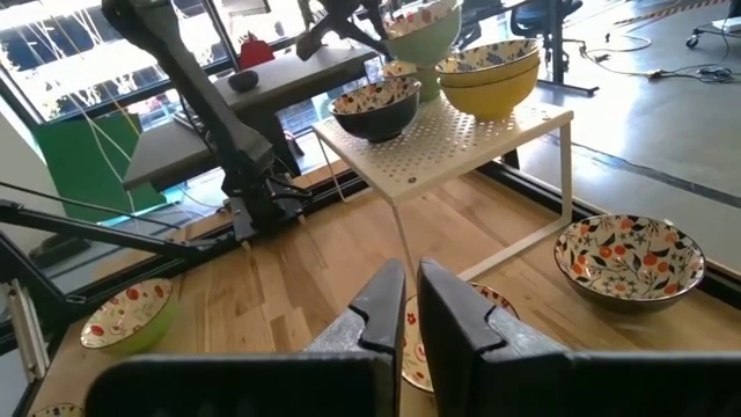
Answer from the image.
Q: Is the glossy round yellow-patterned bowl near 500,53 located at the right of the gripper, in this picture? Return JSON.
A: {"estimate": true}
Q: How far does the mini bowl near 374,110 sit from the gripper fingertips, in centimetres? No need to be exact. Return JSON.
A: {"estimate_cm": 35}
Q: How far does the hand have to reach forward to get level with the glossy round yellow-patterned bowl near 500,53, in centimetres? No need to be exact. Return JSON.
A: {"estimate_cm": 39}
